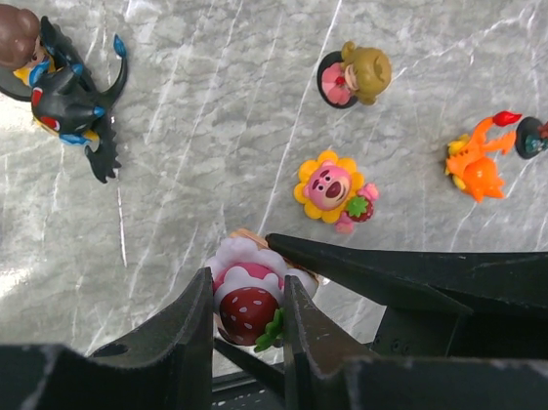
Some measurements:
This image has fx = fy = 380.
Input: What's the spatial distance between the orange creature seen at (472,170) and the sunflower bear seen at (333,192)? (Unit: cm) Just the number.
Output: 15.5
